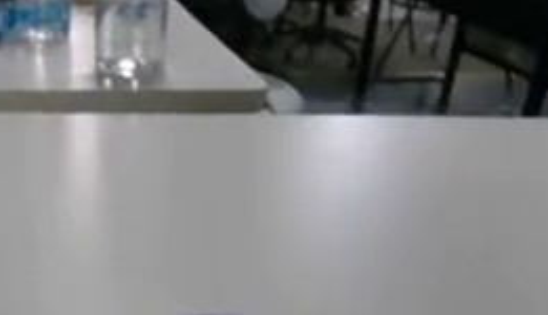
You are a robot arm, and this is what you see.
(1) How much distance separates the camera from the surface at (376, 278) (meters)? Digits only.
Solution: 0.378
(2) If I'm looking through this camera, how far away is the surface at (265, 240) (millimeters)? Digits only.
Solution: 399
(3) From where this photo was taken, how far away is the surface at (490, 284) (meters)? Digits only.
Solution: 0.383
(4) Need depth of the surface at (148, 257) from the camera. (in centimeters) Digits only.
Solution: 36.8
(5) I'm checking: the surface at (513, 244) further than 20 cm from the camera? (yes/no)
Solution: Yes
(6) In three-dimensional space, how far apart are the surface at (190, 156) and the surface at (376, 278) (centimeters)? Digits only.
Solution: 17.7
